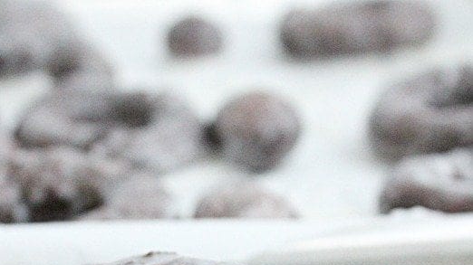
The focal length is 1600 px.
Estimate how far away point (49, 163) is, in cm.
55.4
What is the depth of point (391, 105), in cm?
64.5
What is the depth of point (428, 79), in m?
0.668
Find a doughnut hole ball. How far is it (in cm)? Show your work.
Pixel: (256, 130)
Edges: (214, 140), (300, 119)
Size in pixels = √((300 − 214)² + (140 − 119)²) = 89 px
Physical size ≈ 3.5 cm
Depth = focal length × physical size / size in pixels = 1600 × 3.5 / 89 = 62.9 cm
